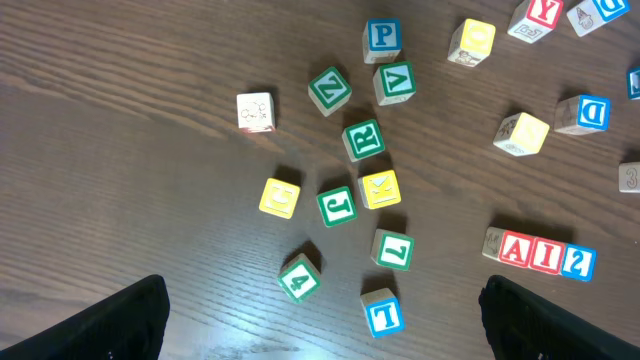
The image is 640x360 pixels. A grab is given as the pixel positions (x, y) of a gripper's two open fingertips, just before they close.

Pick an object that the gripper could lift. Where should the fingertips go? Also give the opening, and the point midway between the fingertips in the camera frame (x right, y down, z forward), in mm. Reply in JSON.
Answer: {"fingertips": [[369, 166], [382, 212]], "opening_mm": 45, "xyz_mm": [52, 9, 315]}

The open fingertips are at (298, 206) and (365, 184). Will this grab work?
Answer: No

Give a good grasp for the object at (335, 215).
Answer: [[326, 230], [340, 179]]

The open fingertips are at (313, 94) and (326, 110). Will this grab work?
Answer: No

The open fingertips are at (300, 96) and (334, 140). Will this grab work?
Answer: No

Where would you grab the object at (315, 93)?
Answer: [[307, 112], [350, 79]]

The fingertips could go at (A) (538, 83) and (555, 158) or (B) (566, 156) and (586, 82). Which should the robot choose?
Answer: B

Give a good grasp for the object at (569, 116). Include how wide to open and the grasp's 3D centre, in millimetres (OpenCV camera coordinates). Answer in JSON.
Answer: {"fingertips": [[557, 151], [585, 83]], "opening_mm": 76, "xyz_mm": [251, -64, 323]}

